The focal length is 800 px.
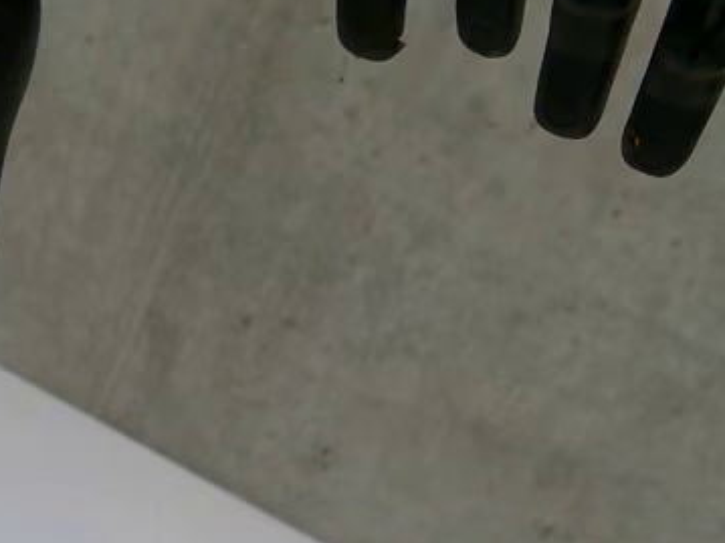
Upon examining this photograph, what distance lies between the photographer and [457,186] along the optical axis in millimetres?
664

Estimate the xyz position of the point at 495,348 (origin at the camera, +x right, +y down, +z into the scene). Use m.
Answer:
(0.111, 0.065, 0.666)

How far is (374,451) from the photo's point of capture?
2.267 ft

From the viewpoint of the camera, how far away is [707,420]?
0.639 m

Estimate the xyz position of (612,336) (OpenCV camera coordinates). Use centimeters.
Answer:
(20.2, 5.3, 64.8)

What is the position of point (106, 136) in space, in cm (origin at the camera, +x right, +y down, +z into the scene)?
(-23.1, -12.1, 72.0)

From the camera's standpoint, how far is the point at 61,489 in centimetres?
59.6

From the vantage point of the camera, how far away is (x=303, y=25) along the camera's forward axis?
68.0 cm

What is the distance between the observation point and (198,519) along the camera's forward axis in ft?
2.116

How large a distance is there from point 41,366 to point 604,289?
51.8 cm

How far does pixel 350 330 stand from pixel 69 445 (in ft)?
0.860

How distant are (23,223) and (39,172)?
50 millimetres

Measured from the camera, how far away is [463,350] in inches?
26.43

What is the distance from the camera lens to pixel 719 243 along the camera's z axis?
62.9 cm

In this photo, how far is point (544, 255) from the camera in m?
0.654

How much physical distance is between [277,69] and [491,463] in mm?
381

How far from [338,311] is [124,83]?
0.915 ft

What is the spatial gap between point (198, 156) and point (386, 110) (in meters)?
0.170
